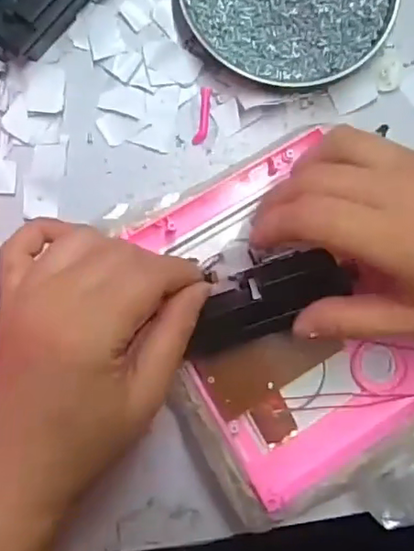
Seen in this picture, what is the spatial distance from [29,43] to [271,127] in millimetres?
154

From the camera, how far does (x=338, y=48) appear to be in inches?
13.54

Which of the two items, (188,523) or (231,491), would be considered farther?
(188,523)

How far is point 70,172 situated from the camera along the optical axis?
358 millimetres

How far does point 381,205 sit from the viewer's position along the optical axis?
0.239 m

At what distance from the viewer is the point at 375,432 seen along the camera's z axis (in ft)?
1.091

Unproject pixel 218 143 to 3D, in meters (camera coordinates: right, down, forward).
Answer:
(0.007, -0.083, 0.361)

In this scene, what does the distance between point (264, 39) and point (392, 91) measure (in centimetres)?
9.1

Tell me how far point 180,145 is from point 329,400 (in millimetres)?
174

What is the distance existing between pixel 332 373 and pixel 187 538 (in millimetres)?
128

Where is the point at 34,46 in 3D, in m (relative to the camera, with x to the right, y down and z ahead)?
(-0.107, -0.142, 0.352)

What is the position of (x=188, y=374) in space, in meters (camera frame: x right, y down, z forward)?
(-0.010, 0.052, 0.320)

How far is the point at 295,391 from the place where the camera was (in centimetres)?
33.2

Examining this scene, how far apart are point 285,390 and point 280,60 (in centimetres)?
19.6

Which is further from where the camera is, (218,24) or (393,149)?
(218,24)

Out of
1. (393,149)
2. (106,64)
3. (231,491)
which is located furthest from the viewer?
(106,64)

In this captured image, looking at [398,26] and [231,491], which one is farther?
[398,26]

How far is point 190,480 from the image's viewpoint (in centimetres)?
36.1

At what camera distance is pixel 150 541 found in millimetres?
360

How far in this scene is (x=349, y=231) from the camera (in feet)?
0.774

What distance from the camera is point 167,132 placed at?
1.176 feet

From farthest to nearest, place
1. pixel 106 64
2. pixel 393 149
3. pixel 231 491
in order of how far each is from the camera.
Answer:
pixel 106 64, pixel 231 491, pixel 393 149

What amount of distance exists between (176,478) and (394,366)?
5.61 inches
